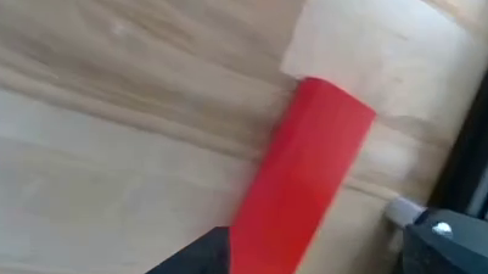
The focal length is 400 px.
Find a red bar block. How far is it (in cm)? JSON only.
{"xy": [326, 123], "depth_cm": 13.0}
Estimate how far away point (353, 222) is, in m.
0.164
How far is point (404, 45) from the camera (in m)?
0.149
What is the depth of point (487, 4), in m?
0.159
